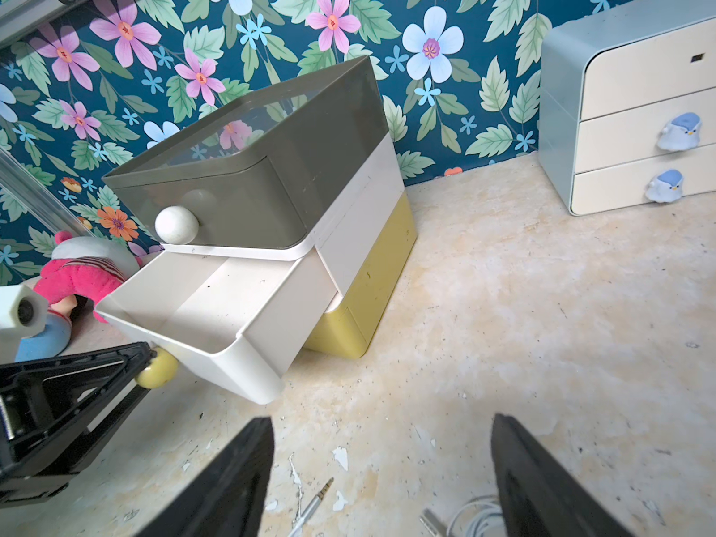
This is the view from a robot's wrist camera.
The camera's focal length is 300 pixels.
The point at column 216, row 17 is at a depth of 0.45 m.
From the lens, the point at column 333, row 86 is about 0.25 m away.
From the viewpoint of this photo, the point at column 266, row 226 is 0.22 m away.
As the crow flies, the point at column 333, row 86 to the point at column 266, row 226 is 0.13 m.
